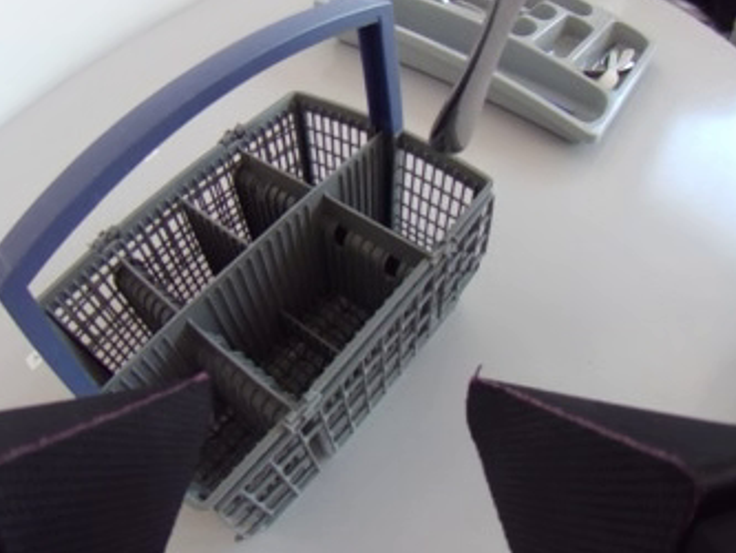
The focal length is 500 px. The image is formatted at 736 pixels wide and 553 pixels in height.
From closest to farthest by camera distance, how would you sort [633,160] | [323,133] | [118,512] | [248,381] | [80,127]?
[118,512]
[248,381]
[323,133]
[633,160]
[80,127]

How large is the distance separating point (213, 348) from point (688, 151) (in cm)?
51.1

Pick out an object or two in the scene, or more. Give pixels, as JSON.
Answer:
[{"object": "grey organizer", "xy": [558, 58]}]

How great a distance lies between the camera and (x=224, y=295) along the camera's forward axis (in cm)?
25.0

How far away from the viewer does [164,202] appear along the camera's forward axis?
0.271m

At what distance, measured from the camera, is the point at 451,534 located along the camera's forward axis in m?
0.268

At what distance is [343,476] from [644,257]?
29.6cm

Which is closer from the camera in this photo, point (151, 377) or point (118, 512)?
point (118, 512)

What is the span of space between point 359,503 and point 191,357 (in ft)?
0.438

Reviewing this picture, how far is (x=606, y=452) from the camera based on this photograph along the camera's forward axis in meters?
0.065

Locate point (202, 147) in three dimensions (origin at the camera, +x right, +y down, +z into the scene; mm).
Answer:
(-163, -128, 465)

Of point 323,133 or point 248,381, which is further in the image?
point 323,133

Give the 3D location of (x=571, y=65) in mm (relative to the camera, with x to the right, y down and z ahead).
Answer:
(221, -223, 472)

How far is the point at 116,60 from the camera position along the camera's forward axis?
0.585 metres

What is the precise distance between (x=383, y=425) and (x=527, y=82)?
1.322ft

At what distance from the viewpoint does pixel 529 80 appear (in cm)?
50.8

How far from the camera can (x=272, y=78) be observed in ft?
1.741

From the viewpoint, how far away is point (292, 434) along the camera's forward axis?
21.1cm
